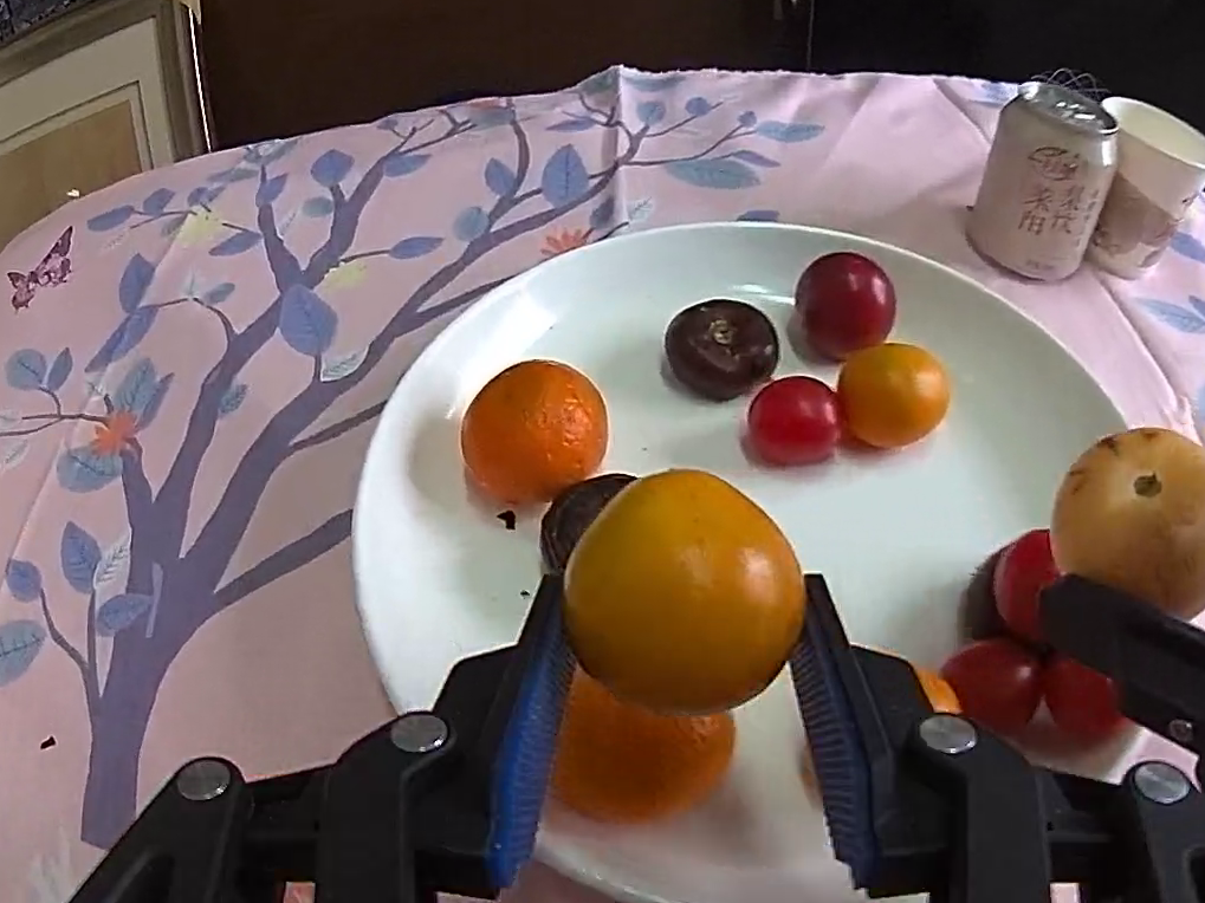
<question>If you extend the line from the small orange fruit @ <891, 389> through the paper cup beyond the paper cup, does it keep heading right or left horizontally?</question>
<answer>Right.</answer>
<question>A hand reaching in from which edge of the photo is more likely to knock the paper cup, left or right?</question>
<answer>Right.</answer>
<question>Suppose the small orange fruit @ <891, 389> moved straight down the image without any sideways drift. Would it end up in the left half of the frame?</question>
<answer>No.</answer>
